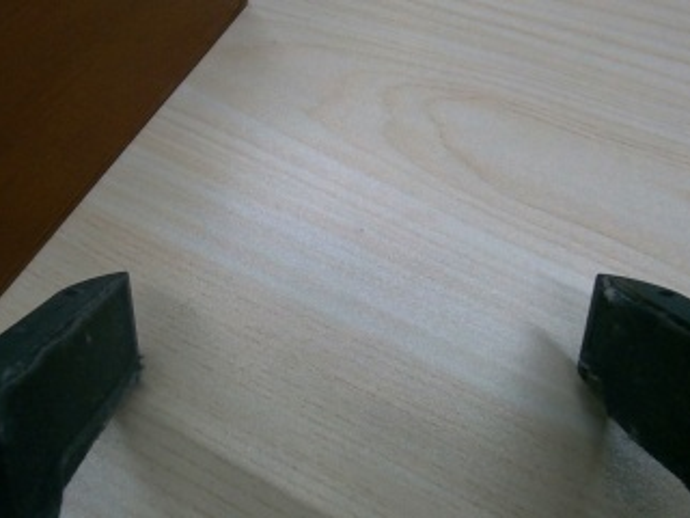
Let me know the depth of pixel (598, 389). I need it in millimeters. 92 millimeters
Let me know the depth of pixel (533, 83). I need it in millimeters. 137 millimeters
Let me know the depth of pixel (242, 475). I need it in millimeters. 86 millimeters
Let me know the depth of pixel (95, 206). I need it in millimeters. 111 millimeters
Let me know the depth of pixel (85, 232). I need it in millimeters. 108 millimeters
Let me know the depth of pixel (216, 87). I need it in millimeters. 131 millimeters
